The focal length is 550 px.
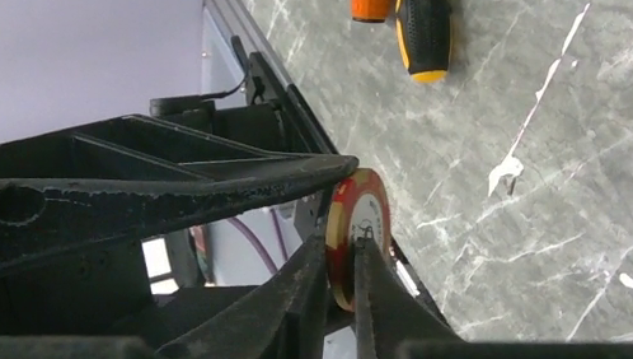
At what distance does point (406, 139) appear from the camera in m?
0.367

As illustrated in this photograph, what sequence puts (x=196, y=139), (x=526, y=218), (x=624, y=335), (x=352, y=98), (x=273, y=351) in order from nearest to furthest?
(x=273, y=351) → (x=196, y=139) → (x=624, y=335) → (x=526, y=218) → (x=352, y=98)

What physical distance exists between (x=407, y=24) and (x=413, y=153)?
0.314ft

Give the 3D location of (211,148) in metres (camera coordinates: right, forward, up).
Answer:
(-0.032, 0.172, 0.010)

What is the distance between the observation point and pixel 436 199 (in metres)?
0.347

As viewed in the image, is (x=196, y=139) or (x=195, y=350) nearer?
(x=195, y=350)

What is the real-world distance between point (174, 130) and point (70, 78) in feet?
2.107

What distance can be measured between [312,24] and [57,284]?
0.358 metres

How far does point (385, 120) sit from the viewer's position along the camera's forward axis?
0.388 m

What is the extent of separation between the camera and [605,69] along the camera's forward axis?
21.9 cm

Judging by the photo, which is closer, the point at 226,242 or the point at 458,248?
the point at 458,248

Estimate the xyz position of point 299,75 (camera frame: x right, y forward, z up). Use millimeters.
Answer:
(-15, 514, 96)

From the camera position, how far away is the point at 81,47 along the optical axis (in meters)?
0.722

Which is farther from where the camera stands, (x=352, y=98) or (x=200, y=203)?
(x=352, y=98)

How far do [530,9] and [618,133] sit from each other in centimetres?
7.2

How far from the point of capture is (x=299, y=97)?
20.39 inches

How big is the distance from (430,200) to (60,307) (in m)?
0.243

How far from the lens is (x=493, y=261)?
0.306 m

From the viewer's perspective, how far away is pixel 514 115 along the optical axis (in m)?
0.272

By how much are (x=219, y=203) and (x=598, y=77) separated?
0.573ft

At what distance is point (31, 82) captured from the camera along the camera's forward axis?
0.727 m

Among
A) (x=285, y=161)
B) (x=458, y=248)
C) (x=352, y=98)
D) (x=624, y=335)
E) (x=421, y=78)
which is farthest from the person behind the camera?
(x=352, y=98)

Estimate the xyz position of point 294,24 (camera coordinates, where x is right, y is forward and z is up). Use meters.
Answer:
(-0.020, 0.505, 0.141)
